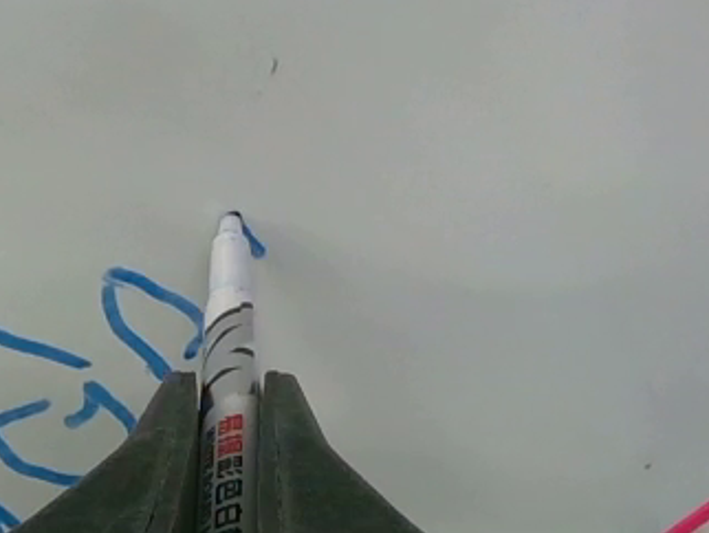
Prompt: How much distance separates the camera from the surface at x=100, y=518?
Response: 3.3 inches

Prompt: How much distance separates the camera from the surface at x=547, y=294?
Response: 8.6 inches

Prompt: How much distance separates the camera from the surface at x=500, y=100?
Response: 7.7 inches

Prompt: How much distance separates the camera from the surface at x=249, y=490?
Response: 4.2 inches

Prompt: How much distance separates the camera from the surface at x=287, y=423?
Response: 4.7 inches

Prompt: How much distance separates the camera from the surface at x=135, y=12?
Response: 6.4 inches

